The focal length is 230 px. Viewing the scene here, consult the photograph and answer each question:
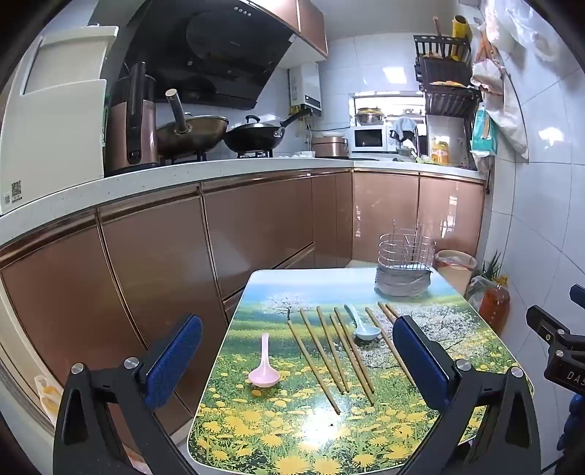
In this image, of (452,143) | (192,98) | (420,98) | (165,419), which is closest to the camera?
(165,419)

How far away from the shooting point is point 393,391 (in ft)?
0.915

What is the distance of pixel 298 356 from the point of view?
373 millimetres

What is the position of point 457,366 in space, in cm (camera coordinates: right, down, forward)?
(6.2, 4.5, 6.1)

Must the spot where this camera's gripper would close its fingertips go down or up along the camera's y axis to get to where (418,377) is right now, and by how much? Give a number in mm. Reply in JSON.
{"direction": "down", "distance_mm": 22}

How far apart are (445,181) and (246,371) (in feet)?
4.596

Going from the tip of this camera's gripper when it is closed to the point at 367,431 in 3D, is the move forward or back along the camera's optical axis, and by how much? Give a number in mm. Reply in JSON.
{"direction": "forward", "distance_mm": 91}

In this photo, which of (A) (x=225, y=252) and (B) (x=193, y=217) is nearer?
(B) (x=193, y=217)

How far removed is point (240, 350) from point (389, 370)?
0.276 m

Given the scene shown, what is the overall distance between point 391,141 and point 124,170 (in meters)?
1.858

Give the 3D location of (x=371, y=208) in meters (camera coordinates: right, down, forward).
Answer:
(0.499, -0.273, 1.439)

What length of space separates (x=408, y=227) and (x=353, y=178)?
0.499m

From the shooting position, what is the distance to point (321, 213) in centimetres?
108.2

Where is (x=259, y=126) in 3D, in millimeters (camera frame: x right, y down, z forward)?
(-170, -557, 906)

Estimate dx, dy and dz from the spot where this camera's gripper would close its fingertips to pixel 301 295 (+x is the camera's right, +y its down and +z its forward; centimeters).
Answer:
(1.1, 8.4, 43.4)

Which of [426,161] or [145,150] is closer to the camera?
[145,150]

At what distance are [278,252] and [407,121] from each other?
1.426 m

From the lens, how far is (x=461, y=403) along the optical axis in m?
0.044

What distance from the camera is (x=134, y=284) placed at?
378mm

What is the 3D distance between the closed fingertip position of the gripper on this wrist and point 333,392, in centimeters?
25.7

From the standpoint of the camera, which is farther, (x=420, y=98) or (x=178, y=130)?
(x=420, y=98)

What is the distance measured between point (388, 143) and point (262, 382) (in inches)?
75.32

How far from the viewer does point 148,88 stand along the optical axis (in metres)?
0.347

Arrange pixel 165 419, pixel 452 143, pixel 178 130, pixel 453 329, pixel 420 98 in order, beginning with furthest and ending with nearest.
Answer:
1. pixel 420 98
2. pixel 452 143
3. pixel 178 130
4. pixel 165 419
5. pixel 453 329

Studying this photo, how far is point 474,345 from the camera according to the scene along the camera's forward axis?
321 millimetres

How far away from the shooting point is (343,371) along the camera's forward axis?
0.334 m

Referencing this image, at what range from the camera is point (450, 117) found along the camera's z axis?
50.50 inches
